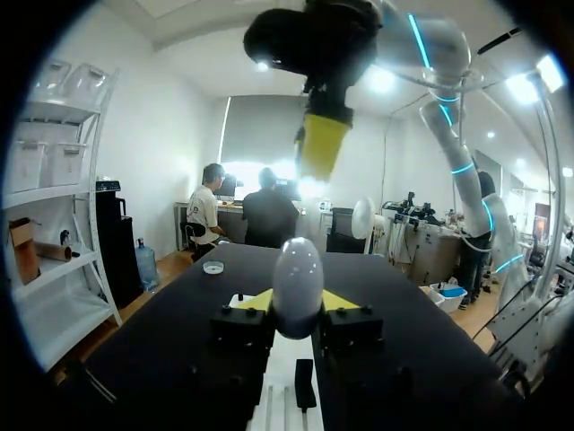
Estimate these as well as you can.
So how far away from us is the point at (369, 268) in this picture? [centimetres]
61.1 cm
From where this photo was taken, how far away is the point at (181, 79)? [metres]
1.648 m
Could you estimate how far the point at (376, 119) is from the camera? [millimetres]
2579 mm
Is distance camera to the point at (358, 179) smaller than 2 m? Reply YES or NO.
NO
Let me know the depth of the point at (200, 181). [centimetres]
271.0 cm
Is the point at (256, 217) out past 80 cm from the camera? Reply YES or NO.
YES
